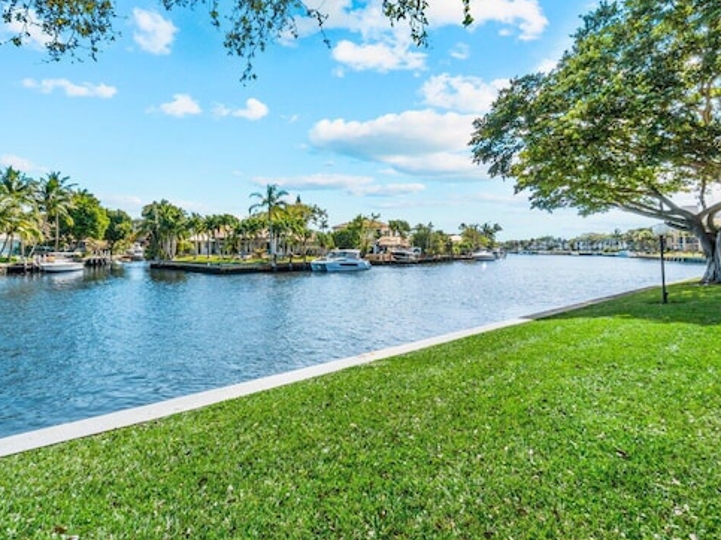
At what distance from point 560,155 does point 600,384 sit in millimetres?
12361

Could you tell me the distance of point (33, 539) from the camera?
2.98 meters

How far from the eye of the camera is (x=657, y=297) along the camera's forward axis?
15661 mm

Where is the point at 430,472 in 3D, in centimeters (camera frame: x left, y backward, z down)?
(-59, -390, 175)

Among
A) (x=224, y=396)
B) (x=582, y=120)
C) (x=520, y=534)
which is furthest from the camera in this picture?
(x=582, y=120)

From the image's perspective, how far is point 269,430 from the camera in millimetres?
4876

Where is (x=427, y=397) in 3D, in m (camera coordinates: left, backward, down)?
(-0.85, -5.81, 1.65)

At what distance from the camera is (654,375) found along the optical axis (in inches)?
247

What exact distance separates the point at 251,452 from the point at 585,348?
20.4ft

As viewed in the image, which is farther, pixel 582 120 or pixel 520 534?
pixel 582 120

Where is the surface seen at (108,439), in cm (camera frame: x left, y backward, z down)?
(283, -473, 189)

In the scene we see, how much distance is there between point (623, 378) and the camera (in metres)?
6.22

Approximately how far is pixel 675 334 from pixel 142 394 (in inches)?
408

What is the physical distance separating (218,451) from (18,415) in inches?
221

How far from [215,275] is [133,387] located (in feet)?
131

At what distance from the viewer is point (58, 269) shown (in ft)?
158

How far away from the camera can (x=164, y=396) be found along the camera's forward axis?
8.59m

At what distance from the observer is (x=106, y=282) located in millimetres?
36944

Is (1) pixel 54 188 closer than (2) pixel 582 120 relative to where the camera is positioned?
No

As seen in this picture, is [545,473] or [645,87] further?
[645,87]

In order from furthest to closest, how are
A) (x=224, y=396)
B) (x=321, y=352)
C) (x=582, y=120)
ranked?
(x=582, y=120) → (x=321, y=352) → (x=224, y=396)

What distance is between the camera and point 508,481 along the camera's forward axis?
372cm

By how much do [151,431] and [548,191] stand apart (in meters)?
18.8
